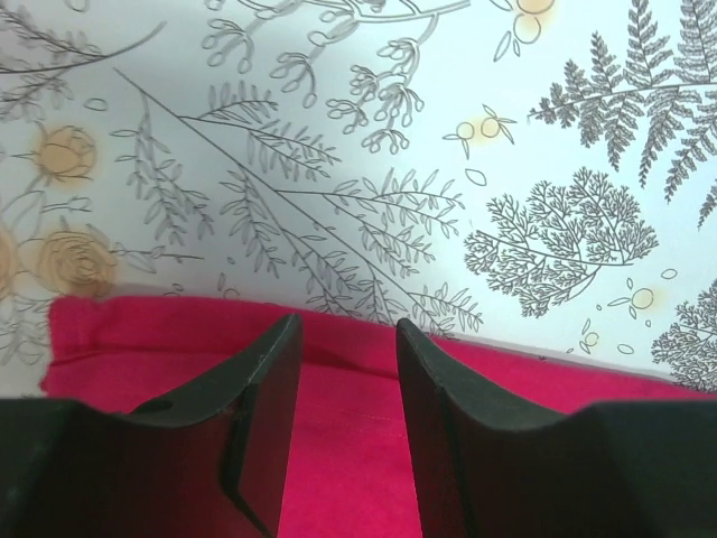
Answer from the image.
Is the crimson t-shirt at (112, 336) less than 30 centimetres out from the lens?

yes

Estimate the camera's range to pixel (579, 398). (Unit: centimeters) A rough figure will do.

about 18 centimetres

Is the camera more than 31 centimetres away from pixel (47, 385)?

no

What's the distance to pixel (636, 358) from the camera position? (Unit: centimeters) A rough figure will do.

about 18 centimetres

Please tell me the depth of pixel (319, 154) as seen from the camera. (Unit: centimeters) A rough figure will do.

about 15 centimetres

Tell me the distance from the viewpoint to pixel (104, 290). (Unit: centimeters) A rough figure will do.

about 16 centimetres

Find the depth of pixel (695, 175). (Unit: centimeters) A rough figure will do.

about 16 centimetres

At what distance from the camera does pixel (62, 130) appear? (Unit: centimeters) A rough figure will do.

about 15 centimetres

